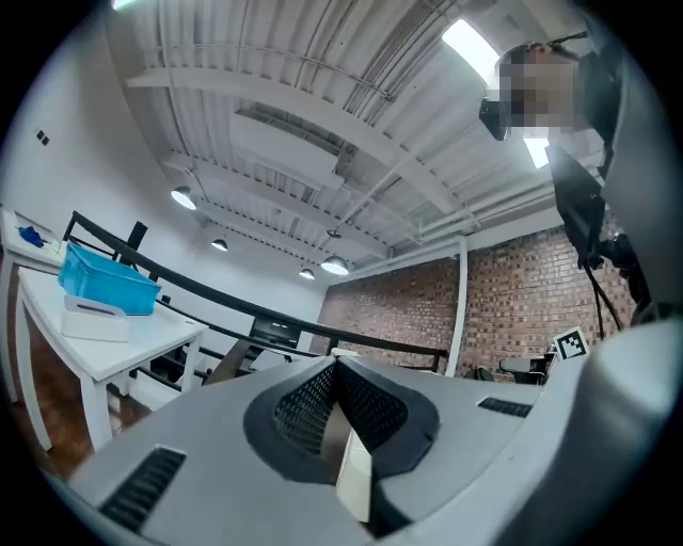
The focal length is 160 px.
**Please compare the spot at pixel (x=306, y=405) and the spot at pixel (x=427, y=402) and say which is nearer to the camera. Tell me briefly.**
That's the spot at pixel (x=427, y=402).

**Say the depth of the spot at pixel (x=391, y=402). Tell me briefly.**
Roughly 5.7 centimeters from the viewpoint.

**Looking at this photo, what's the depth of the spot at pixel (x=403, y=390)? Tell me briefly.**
I'd estimate 5.7 centimeters.

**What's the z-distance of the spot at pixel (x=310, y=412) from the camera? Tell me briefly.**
Estimated at 7.2 centimeters.

